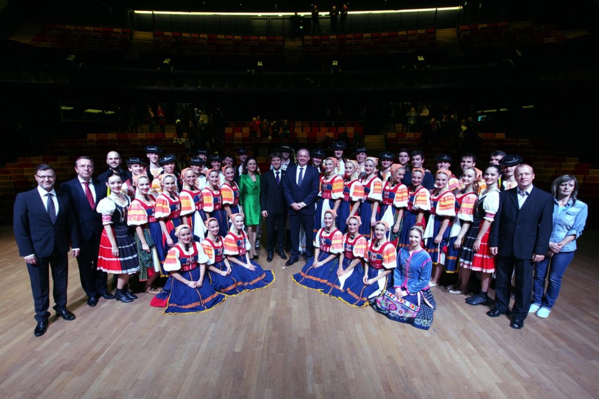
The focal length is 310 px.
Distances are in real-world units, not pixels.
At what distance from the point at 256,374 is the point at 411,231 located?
78.4 inches

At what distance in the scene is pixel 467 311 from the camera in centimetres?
352

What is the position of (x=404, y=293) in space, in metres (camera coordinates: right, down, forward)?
(1.14, 1.01, 3.31)

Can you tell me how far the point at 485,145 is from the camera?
11289 millimetres

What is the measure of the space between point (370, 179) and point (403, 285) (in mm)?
1491

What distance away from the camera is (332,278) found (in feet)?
13.3

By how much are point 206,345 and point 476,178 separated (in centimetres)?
356

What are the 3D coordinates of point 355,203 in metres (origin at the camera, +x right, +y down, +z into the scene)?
(0.78, 0.06, 4.23)

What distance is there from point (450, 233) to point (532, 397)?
1.80 m

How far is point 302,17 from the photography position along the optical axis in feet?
52.1

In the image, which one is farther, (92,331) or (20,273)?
(20,273)

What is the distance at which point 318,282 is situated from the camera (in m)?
4.08

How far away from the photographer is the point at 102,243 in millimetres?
3375

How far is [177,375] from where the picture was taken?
2.55m

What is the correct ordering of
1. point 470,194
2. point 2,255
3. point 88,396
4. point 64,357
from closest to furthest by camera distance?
point 88,396
point 64,357
point 470,194
point 2,255

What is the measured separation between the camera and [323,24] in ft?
56.4

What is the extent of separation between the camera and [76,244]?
3197 millimetres

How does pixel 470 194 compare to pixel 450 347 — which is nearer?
pixel 450 347

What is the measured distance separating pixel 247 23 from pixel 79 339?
1840cm

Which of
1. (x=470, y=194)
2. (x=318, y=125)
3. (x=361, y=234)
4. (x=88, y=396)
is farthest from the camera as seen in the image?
(x=318, y=125)

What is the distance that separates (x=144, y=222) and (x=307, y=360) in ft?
7.37

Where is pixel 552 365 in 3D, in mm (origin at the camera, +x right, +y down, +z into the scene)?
(2207, 1446, 2676)

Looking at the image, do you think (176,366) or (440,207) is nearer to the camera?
(176,366)
